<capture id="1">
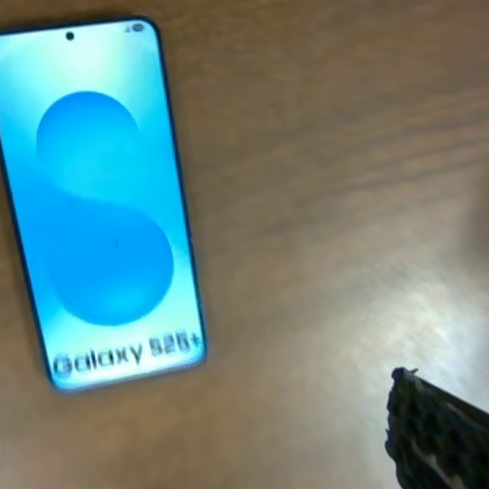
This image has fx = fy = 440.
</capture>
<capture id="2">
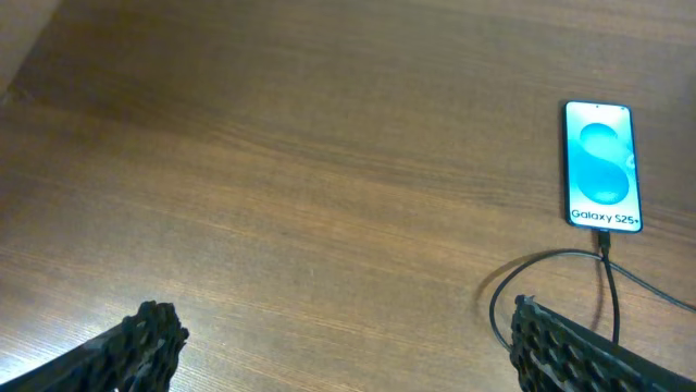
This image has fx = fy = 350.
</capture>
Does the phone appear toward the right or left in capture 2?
Right.
